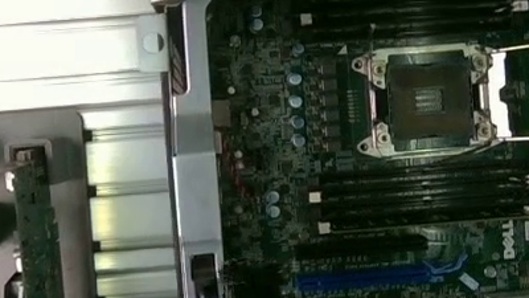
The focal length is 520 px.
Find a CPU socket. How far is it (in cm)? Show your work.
Position in the image: (425, 97)
Opposite edges: (369, 103), (480, 96)
Apparent size = √((480 - 369)² + (103 - 96)²) = 111 px
Actual size ≈ 7.7 cm
Depth = focal length × actual size / apparent size = 520 × 7.7 / 111 = 36.1 cm
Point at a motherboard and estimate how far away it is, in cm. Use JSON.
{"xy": [425, 134], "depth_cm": 35.4}
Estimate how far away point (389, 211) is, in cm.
35.3
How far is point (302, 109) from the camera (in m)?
0.353
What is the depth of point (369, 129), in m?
0.354
